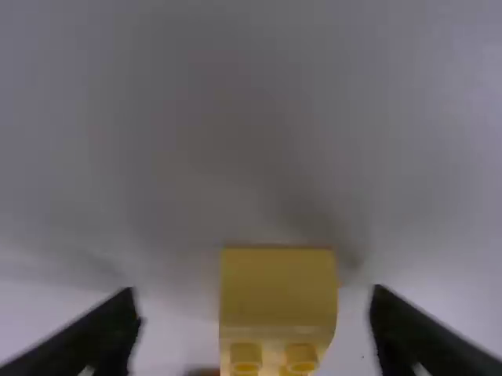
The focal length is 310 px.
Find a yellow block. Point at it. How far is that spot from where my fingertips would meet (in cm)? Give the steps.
Where the fingertips would meet: at (254, 304), depth ≈ 9.5 cm
Yellow block: at (278, 294), depth ≈ 8.2 cm
Ahead = object depth - fingertip depth = 8.2 - 9.5 = -1.3 cm
Right of the fingertips ≈ 0.6 cm
Down from the fingertips ≈ -0.7 cm
Distance = sqrt(ahead^2 + right^2 + down^2) = sqrt((-1.3)^2 + 0.6^2 + (-0.7)^2) = 1.6 cm
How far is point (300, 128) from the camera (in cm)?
6.2
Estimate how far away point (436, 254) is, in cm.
9.1
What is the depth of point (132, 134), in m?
0.06
